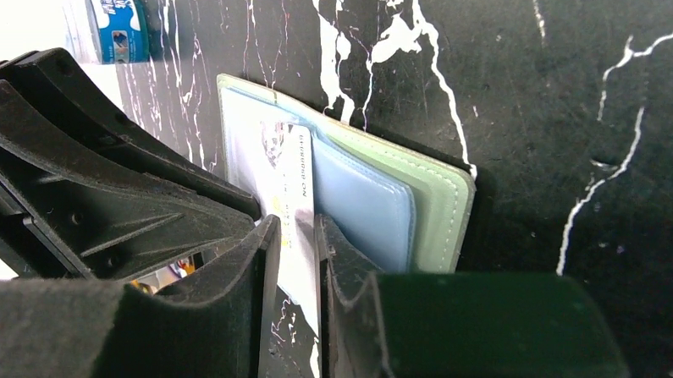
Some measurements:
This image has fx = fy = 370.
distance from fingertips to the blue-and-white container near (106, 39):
30 cm.
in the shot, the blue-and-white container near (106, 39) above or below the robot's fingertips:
Above.
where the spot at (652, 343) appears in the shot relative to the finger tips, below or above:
Below.
